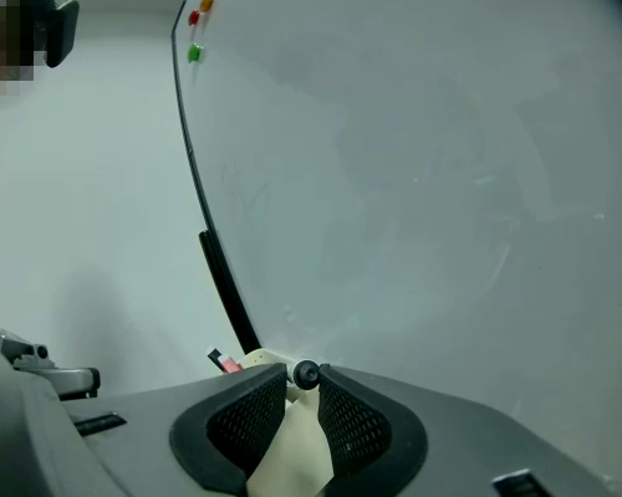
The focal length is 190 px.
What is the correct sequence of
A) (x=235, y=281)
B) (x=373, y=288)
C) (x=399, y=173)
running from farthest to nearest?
(x=235, y=281)
(x=373, y=288)
(x=399, y=173)

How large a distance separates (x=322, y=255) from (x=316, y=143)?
6.0 cm

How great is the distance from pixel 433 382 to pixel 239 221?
0.184 meters

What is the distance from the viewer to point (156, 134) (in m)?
0.599

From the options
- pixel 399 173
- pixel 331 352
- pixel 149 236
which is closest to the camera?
pixel 399 173

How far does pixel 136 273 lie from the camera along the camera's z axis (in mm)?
452

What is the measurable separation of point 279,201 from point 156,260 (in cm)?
62.0

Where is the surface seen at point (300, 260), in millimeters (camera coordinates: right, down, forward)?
(-7, 8, 121)

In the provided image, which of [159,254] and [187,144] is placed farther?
[159,254]

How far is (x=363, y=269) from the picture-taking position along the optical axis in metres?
0.090

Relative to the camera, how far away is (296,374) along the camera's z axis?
3.65 inches

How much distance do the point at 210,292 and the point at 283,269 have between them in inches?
22.92

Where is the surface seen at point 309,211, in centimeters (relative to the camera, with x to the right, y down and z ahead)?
(-0.1, -2.1, 10.6)

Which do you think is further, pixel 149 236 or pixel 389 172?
pixel 149 236

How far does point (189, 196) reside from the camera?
643 millimetres

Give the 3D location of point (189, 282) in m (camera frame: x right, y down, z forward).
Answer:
(-0.410, 0.109, 0.559)

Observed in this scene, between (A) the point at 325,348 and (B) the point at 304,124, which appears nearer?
(B) the point at 304,124

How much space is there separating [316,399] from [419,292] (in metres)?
0.106

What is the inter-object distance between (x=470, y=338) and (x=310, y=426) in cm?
11.9

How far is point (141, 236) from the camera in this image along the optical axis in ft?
1.610

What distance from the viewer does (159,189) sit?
57.0 centimetres

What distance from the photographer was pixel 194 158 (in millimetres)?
216

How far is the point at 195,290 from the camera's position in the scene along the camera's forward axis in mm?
566
